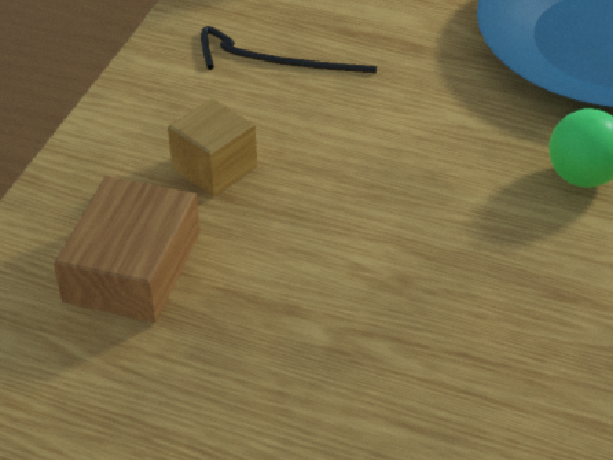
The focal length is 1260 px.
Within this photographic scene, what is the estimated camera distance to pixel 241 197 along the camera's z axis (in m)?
0.732

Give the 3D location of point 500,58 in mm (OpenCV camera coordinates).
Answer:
(122, -108, 791)

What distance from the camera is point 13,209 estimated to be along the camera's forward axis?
72.7 cm

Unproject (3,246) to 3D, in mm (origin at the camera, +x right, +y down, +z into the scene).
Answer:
(-170, 9, 706)

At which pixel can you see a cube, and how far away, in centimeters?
[213,146], 71.0 centimeters

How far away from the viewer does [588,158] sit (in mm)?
705

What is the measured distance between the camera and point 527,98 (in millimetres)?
793

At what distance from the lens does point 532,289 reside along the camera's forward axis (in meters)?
0.679

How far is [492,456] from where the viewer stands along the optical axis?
0.603m

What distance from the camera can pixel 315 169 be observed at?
0.748m

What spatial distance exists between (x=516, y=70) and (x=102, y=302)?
0.299m

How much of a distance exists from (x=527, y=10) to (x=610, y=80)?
0.276 ft

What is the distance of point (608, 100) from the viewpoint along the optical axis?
2.503 feet

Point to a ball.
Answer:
(588, 148)

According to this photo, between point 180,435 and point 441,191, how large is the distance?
0.222m
